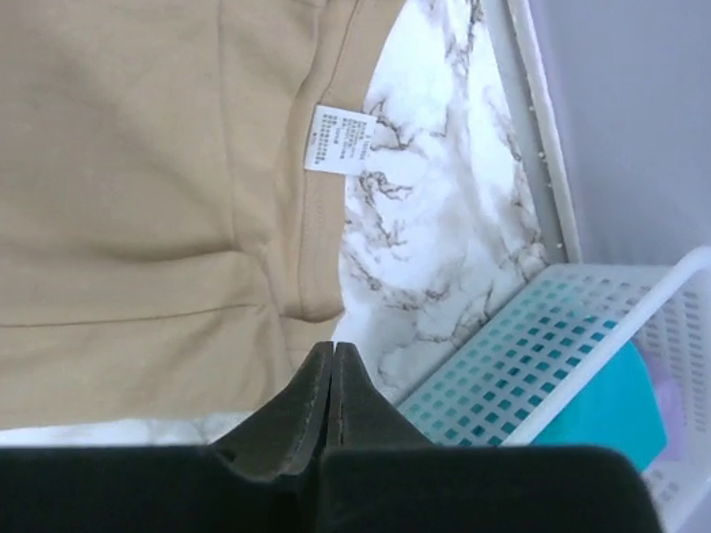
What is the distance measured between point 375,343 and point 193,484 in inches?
11.65

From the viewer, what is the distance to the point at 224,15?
223 millimetres

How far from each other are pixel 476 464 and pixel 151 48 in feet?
0.73

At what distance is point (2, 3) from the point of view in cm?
18.5

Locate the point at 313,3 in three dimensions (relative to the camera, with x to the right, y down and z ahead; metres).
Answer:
(-0.019, -0.117, 0.241)

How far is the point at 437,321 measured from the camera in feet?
1.16

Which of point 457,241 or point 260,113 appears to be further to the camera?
point 457,241

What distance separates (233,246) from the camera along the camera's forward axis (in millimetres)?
262

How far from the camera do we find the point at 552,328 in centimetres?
32.2

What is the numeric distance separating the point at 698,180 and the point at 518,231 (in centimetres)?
10.9

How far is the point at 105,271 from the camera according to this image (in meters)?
0.23

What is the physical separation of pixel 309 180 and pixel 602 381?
0.633ft

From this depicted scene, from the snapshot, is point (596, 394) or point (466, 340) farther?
point (466, 340)

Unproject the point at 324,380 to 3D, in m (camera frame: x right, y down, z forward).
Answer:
(-0.007, 0.025, 0.116)

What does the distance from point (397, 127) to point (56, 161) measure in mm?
164

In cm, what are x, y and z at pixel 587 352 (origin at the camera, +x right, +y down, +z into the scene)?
(12.4, 4.6, 28.2)

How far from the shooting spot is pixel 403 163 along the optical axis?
0.978 feet

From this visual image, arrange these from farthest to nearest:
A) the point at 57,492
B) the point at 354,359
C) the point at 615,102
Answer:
the point at 615,102, the point at 354,359, the point at 57,492

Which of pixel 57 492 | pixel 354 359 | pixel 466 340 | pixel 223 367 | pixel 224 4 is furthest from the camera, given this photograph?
pixel 466 340

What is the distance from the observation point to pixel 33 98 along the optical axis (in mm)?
200

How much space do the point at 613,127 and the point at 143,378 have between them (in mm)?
299

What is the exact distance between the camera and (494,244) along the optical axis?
35.7 cm

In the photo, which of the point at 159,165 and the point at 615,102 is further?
the point at 615,102
